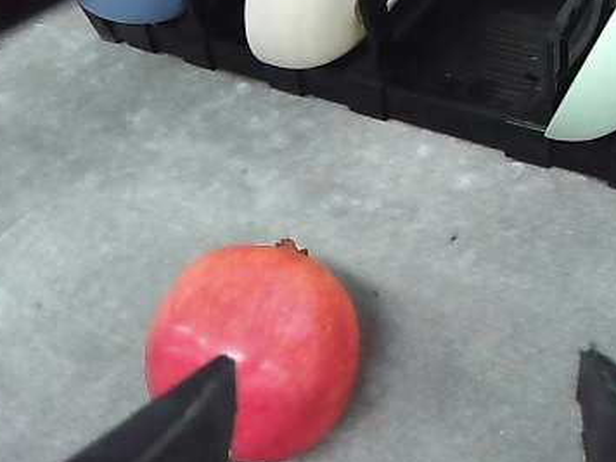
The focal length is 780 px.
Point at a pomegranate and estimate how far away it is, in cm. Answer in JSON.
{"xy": [263, 307], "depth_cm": 26.9}
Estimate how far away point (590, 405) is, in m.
0.116
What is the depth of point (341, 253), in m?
0.362
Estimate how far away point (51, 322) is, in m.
0.373
